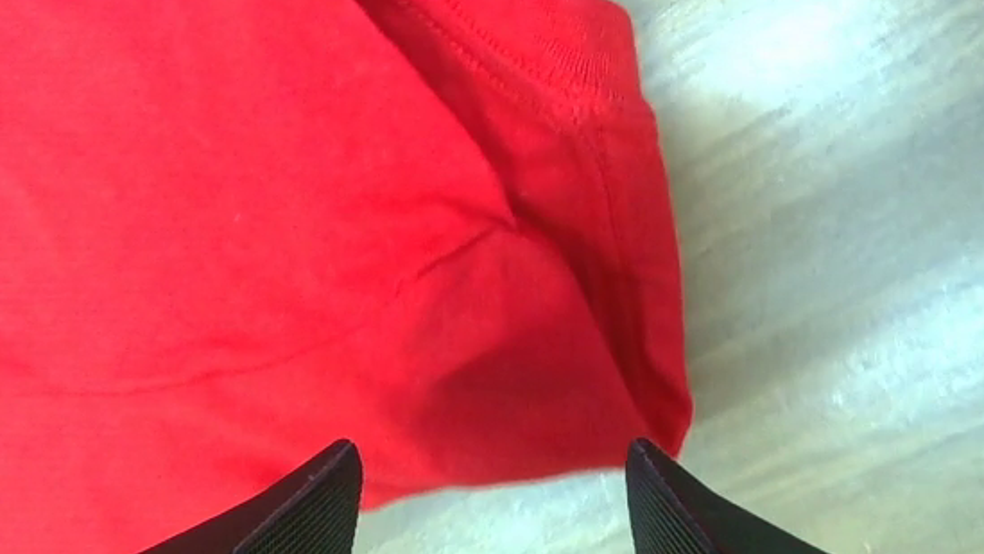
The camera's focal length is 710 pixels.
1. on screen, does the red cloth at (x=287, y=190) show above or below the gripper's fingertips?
above
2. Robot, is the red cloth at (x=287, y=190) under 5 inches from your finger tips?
yes
